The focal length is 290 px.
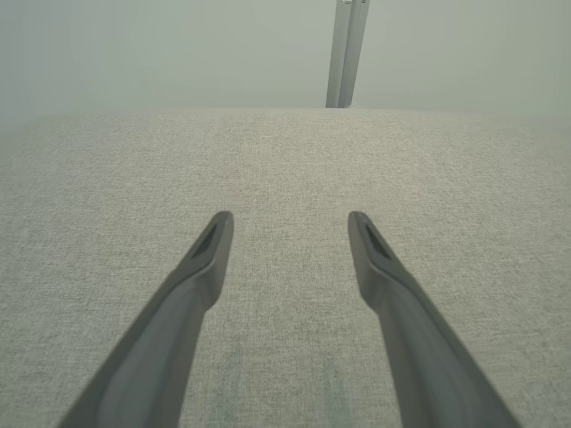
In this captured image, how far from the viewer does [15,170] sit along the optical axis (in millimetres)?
270

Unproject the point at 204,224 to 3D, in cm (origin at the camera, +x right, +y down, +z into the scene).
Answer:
(-6.0, 0.7, 21.6)

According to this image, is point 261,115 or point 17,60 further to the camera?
point 17,60

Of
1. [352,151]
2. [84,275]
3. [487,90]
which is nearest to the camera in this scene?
[84,275]

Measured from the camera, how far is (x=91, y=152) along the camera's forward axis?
0.957ft

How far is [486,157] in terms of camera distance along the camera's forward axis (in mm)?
295

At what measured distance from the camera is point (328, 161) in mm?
280

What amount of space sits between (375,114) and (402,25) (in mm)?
394

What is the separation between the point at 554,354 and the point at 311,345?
0.134 metres

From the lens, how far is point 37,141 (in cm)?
31.7

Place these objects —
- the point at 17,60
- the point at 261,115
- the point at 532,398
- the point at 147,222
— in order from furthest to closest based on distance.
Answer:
1. the point at 17,60
2. the point at 261,115
3. the point at 147,222
4. the point at 532,398

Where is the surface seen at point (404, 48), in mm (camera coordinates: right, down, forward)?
(278, -388, 654)

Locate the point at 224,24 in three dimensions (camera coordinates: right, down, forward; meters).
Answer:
(-0.128, -0.404, 0.591)

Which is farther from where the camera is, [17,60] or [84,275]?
[17,60]

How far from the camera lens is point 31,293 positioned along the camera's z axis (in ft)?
0.564

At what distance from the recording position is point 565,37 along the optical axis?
648mm

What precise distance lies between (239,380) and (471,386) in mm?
120

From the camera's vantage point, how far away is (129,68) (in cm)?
63.5

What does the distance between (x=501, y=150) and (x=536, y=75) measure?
2.100 ft

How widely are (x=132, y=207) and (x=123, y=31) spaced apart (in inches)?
22.44

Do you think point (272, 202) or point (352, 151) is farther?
point (352, 151)

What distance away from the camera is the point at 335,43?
2.063 feet

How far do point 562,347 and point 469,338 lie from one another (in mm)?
53
